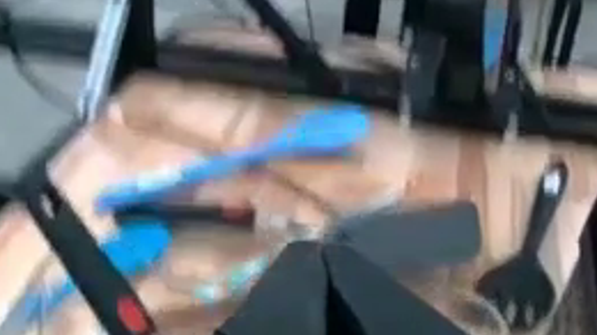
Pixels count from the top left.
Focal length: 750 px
<question>I need to know if the spot at 10,44 is closer than 40 centimeters to the camera. (Y/N)</question>
<answer>N.</answer>
<question>I need to know if the spot at 549,283 is closer than 140 centimeters to the camera. (Y/N)</question>
<answer>Y.</answer>
<question>I need to know if the spot at 315,5 is closer than 200 centimeters to the camera. (Y/N)</question>
<answer>Y.</answer>
<question>I need to know if the spot at 161,283 is closer than 30 centimeters to the camera. (Y/N)</question>
<answer>N.</answer>
